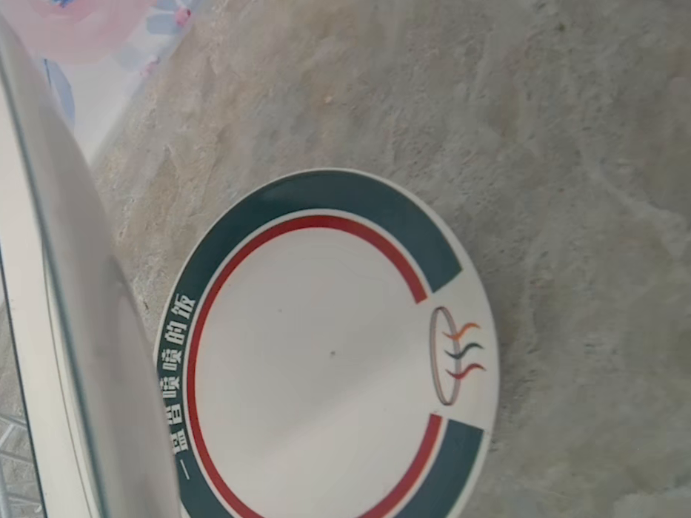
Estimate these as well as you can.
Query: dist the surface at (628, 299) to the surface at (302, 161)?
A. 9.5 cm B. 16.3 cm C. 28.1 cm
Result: B
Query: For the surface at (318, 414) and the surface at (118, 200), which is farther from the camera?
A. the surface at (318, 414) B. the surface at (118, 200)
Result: B
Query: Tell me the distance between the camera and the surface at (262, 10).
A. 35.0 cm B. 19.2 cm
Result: A
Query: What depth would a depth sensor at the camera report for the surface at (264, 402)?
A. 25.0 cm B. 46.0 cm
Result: A
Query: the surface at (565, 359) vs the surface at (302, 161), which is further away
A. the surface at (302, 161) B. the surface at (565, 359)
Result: A
